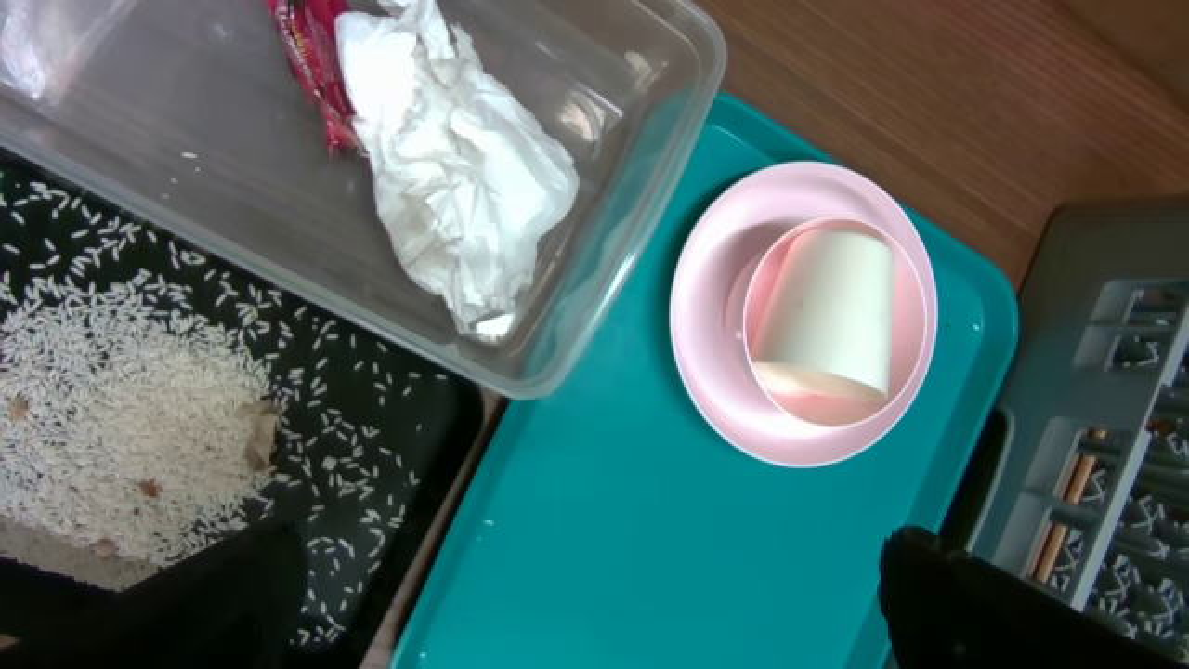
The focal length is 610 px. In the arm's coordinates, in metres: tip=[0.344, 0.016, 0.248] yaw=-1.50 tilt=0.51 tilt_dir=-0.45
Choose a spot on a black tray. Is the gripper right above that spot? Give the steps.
Black tray: at (428, 420)
Going straight down, the gripper lands at: (474, 386)
Error right in the image ≈ -0.025 m
Error up in the image ≈ -0.019 m
Image right, in the arm's axes = (cos(yaw), sin(yaw)) = (cos(-1.50), sin(-1.50)) = (0.071, -0.997)
Image up, in the arm's axes = (-sin(yaw), cos(yaw)) = (0.997, 0.071)
Move = error right × image right + error up × image up = -0.025 × (0.071, -0.997) + (-0.019) × (0.997, 0.071) = (-0.021, 0.024) m
Target = tip + move = (0.344, 0.016) + (-0.021, 0.024) = (0.323, 0.040) m
Length of the move = √((-0.021)² + 0.024²) = 0.032 m
Lined up (within 0.02 m)? 0.032 ≥ 0.02, so no
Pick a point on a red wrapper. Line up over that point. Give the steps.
Red wrapper: at (327, 93)
Going straight down, the gripper lands at: (474, 386)
Error right in the image ≈ -0.072 m
Error up in the image ≈ 0.141 m
Image right, in the arm's axes = (cos(yaw), sin(yaw)) = (cos(-1.50), sin(-1.50)) = (0.071, -0.997)
Image up, in the arm's axes = (-sin(yaw), cos(yaw)) = (0.997, 0.071)
Move = error right × image right + error up × image up = -0.072 × (0.071, -0.997) + 0.141 × (0.997, 0.071) = (0.135, 0.082) m
Target = tip + move = (0.344, 0.016) + (0.135, 0.082) = (0.479, 0.098) m
Length of the move = √(0.135² + 0.082²) = 0.158 m
Lined up already (within 0.02 m)? 0.158 ≥ 0.02, so no
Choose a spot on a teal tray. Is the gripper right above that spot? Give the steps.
Teal tray: at (645, 550)
Going straight down, the gripper lands at: (474, 386)
Error right in the image ≈ 0.104 m
Error up in the image ≈ -0.104 m
Image right, in the arm's axes = (cos(yaw), sin(yaw)) = (cos(-1.50), sin(-1.50)) = (0.071, -0.997)
Image up, in the arm's axes = (-sin(yaw), cos(yaw)) = (0.997, 0.071)
Move = error right × image right + error up × image up = 0.104 × (0.071, -0.997) + (-0.104) × (0.997, 0.071) = (-0.096, -0.111) m
Target = tip + move = (0.344, 0.016) + (-0.096, -0.111) = (0.248, -0.095) m
Length of the move = √((-0.096)² + (-0.111)²) = 0.147 m
Lined up (within 0.02 m)? 0.147 ≥ 0.02, so no
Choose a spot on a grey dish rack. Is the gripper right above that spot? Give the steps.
Grey dish rack: at (1084, 521)
Going straight down, the gripper lands at: (474, 386)
Error right in the image ≈ 0.342 m
Error up in the image ≈ -0.075 m
Image right, in the arm's axes = (cos(yaw), sin(yaw)) = (cos(-1.50), sin(-1.50)) = (0.071, -0.997)
Image up, in the arm's axes = (-sin(yaw), cos(yaw)) = (0.997, 0.071)
Move = error right × image right + error up × image up = 0.342 × (0.071, -0.997) + (-0.075) × (0.997, 0.071) = (-0.050, -0.346) m
Target = tip + move = (0.344, 0.016) + (-0.050, -0.346) = (0.294, -0.330) m
Length of the move = √((-0.050)² + (-0.346)²) = 0.350 m
Lined up (within 0.02 m)? 0.350 ≥ 0.02, so no
